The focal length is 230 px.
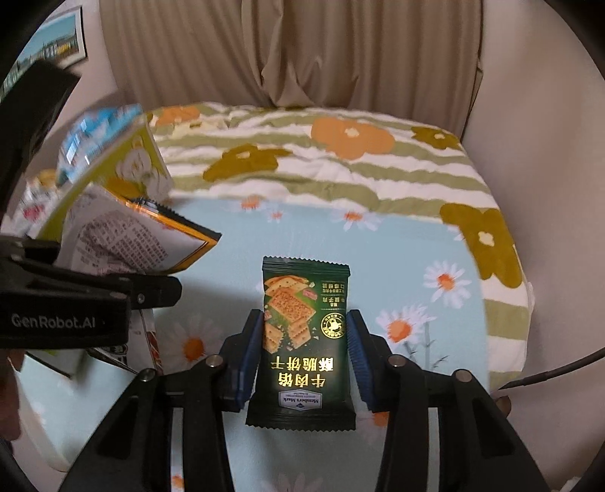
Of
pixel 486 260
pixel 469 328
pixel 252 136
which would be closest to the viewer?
pixel 469 328

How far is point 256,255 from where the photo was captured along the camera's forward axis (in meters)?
0.23

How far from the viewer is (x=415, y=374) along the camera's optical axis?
0.06 metres

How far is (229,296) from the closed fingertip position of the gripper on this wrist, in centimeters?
9.6

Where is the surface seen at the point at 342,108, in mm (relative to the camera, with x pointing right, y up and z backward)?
(198, 756, -990)

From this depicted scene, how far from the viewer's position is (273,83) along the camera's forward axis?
0.85 metres

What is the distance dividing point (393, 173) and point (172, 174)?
73.6 centimetres

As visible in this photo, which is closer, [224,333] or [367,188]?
[224,333]

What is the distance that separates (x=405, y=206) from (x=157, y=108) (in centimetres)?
156.9

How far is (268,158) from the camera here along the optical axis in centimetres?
63.8

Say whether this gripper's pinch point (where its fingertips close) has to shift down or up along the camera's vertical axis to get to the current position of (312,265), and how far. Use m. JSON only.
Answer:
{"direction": "up", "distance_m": 0.032}

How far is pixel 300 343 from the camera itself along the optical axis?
0.354ft

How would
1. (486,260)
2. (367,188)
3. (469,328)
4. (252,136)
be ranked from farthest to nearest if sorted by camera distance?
1. (252,136)
2. (367,188)
3. (486,260)
4. (469,328)

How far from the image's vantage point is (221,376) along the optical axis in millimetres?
68

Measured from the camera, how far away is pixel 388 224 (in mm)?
250

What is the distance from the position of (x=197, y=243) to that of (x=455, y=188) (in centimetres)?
68.0

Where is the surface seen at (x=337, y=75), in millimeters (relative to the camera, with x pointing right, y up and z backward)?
(166, 884, -862)

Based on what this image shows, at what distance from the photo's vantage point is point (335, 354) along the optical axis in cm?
10.6

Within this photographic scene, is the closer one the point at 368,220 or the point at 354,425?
the point at 354,425

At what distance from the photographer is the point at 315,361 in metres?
0.10

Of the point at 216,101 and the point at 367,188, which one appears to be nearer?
the point at 367,188

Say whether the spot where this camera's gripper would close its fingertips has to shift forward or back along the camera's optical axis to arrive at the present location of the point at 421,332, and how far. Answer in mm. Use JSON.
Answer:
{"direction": "forward", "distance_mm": 38}

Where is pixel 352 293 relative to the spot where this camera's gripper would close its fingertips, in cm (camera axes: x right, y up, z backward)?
(4.2, 0.6, -6.6)

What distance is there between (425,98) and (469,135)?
0.30 metres

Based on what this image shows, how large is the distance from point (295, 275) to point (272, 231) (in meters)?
0.13

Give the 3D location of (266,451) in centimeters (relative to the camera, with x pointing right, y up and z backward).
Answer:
(-2.6, -13.8, -12.0)

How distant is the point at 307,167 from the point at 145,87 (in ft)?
4.44
